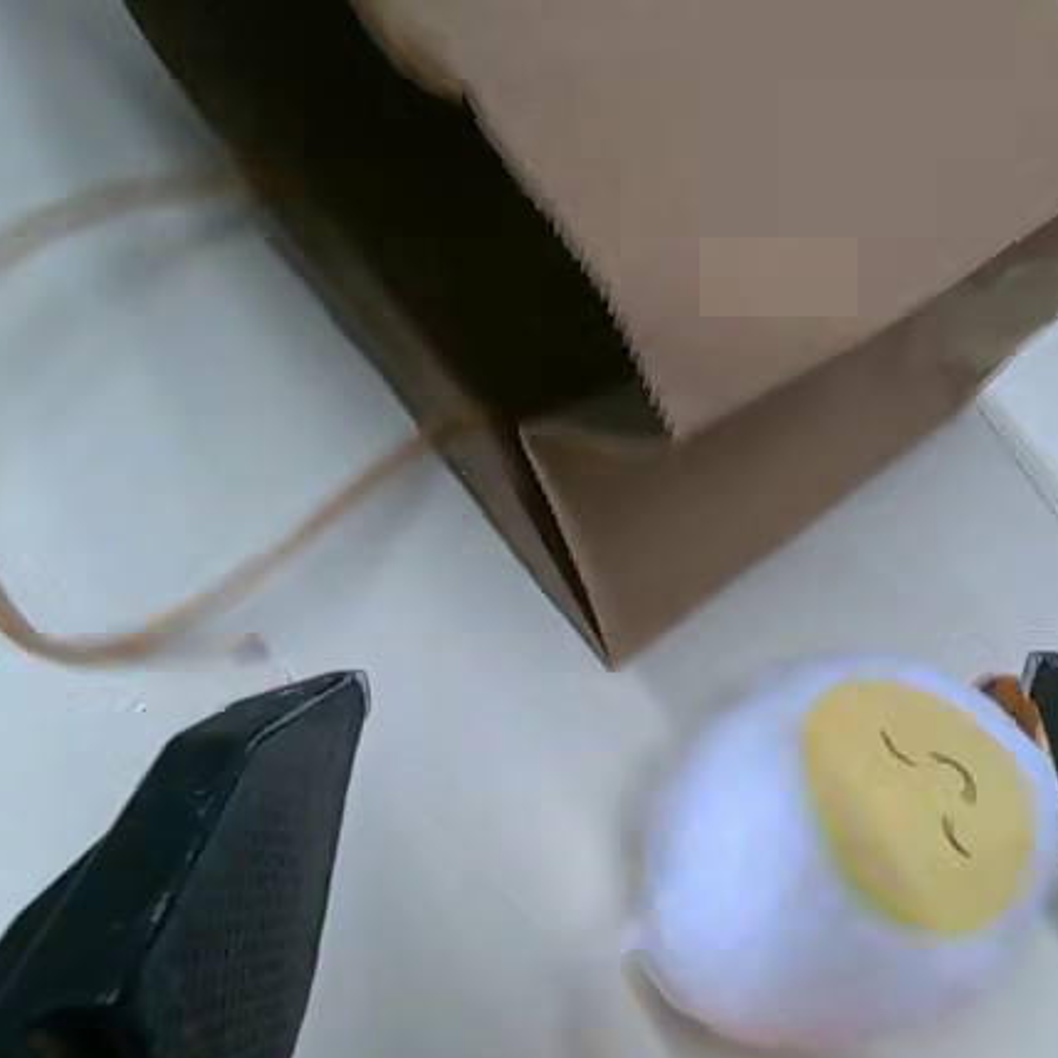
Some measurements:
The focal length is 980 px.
Planning a pinch grasp on the white egg-shaped plush toy near x=859, y=829: how wide is it (cm)?
Approx. 6.3 cm.

The white egg-shaped plush toy near x=859, y=829 is how far from the camera (cm)?
Approx. 15.5 cm.

